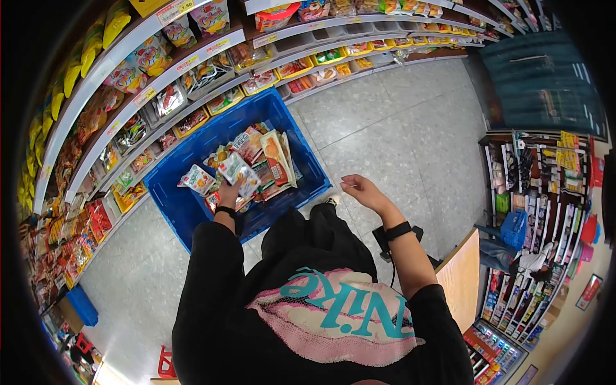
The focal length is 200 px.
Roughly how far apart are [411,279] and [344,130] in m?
1.233

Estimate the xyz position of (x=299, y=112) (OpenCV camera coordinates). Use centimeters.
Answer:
(-12.1, -61.4, 130.5)

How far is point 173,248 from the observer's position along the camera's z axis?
121.8 centimetres

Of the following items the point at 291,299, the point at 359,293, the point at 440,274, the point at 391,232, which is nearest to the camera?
the point at 291,299

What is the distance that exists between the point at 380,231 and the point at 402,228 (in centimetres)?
6.6

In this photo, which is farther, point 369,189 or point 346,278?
point 369,189

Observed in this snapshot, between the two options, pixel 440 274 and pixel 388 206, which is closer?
pixel 388 206

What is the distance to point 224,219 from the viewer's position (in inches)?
19.61

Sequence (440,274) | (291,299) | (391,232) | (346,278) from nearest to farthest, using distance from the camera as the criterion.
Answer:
1. (291,299)
2. (346,278)
3. (391,232)
4. (440,274)

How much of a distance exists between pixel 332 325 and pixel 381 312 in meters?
0.079

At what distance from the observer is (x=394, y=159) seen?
151.4cm

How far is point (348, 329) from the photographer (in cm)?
21.8

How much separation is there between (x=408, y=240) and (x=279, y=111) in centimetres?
58.4

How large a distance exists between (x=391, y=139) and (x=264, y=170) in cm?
113.1

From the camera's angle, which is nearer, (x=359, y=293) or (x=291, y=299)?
(x=291, y=299)

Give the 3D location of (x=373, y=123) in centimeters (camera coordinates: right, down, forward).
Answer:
(43.7, -58.4, 140.9)

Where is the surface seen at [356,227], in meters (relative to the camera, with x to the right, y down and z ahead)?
(0.321, 0.231, 1.561)

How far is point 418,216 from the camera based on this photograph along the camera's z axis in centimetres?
169.4

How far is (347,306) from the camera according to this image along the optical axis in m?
0.252

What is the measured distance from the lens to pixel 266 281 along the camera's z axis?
273mm

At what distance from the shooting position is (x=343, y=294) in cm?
27.2

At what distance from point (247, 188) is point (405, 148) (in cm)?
136.9

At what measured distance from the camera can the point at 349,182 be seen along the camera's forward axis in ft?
1.818
